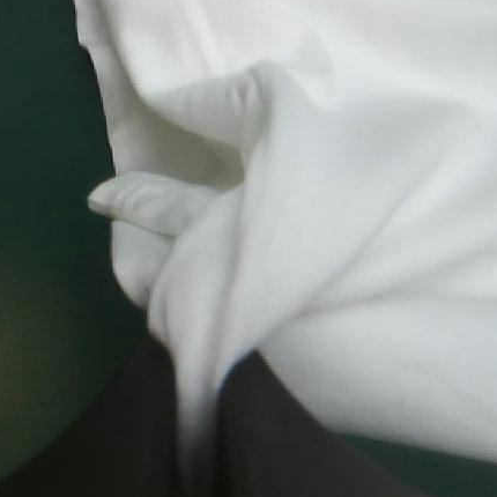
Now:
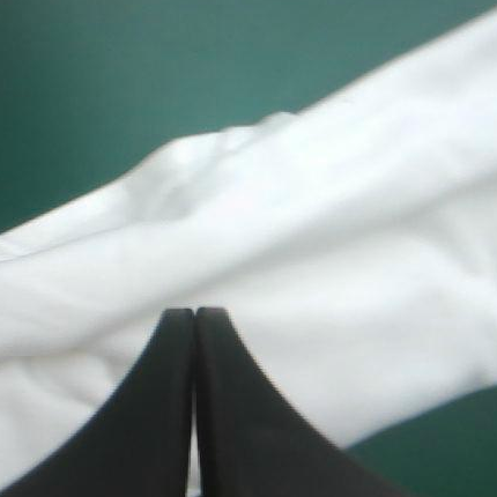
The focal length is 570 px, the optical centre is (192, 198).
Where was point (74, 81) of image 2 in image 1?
out of view
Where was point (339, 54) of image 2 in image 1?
out of view
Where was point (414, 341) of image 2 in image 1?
out of view
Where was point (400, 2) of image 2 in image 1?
out of view
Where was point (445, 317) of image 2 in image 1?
out of view
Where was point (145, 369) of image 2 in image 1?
on the gripper
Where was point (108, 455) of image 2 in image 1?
on the gripper
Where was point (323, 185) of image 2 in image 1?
out of view
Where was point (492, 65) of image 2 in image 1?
out of view
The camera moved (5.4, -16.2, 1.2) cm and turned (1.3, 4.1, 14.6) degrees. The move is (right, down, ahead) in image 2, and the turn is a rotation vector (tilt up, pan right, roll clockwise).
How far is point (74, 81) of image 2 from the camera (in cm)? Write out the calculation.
Match in image 1: out of view, so can't triangulate
Depth by eye ≈ 25.4 cm
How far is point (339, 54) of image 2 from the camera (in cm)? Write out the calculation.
Match in image 1: out of view, so can't triangulate
Depth by eye ≈ 25.3 cm
